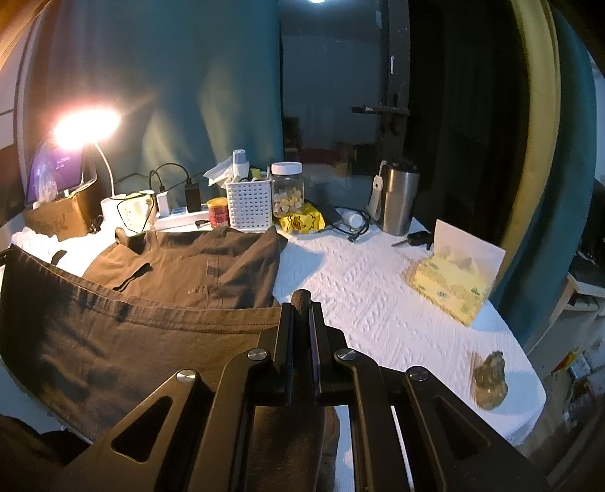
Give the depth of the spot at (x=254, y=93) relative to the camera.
About 40.5 cm

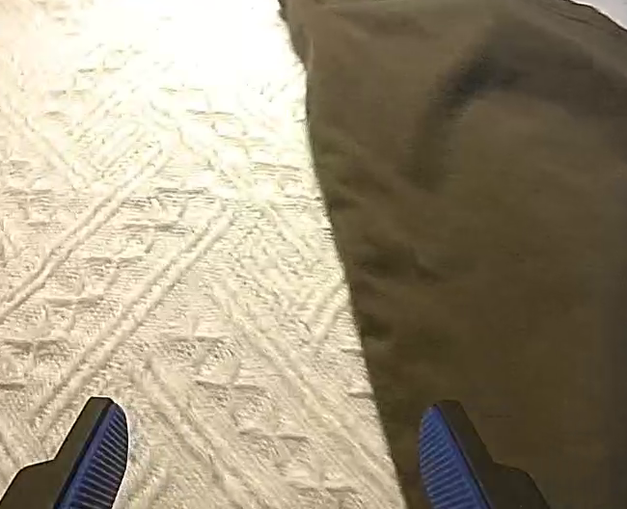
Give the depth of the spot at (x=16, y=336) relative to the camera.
About 14.3 cm

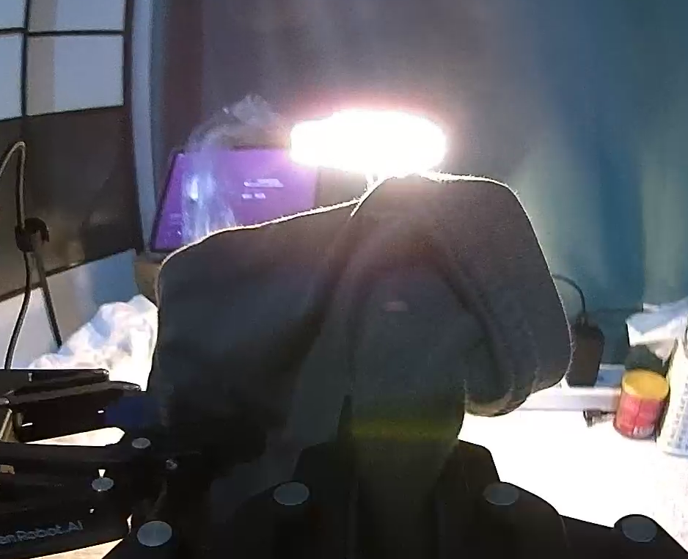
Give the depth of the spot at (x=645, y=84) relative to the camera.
About 34.1 cm

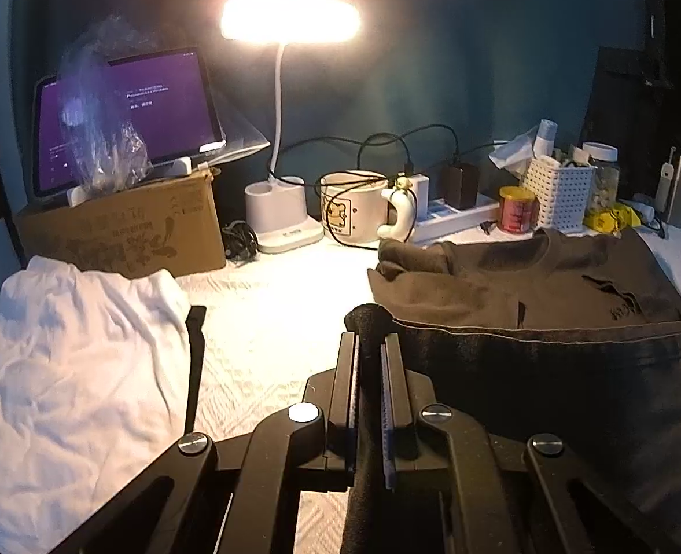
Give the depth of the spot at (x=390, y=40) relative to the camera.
About 39.2 cm

